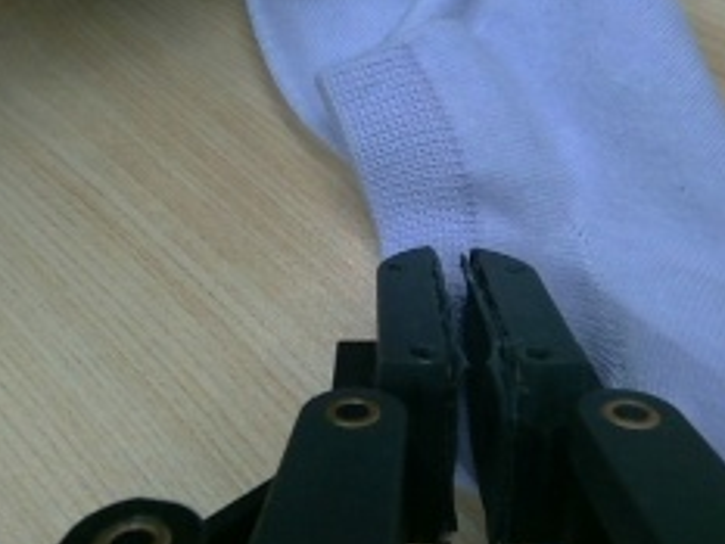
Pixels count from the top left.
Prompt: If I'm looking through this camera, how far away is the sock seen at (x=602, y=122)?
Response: about 9.7 cm

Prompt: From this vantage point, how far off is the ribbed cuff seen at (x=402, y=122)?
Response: about 9.5 cm

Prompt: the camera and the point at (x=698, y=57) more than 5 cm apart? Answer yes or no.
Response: yes

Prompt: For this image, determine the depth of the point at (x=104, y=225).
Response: about 13.4 cm

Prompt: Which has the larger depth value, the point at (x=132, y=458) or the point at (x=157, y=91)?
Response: the point at (x=157, y=91)

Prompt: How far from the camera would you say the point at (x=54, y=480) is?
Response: about 11.7 cm

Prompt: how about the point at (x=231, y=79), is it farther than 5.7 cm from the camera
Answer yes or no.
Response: yes

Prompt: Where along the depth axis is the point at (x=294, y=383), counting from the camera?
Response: about 11.6 cm

